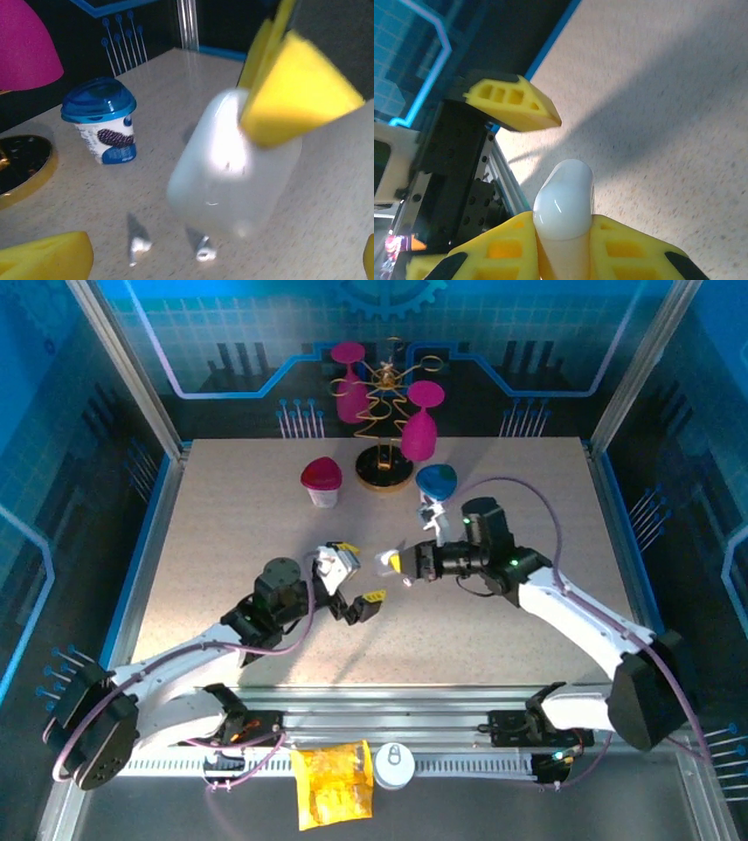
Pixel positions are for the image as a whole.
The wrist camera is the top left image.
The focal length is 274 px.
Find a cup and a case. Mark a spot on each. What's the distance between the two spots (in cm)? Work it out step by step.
Cup: pixel (100, 121), depth ≈ 35.6 cm
Case: pixel (223, 170), depth ≈ 10.3 cm
Offset across the image ≈ 16.6 cm
Depth offset = 35.6 - 10.3 = 25.3 cm
Straight-line distance = √(offset across the image² + depth offset²) = √(16.6² + 25.3²) = 30.3 cm
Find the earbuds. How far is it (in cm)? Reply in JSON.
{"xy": [204, 249], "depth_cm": 29.2}
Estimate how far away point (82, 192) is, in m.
0.38
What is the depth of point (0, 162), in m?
0.40
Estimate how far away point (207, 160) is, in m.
0.10
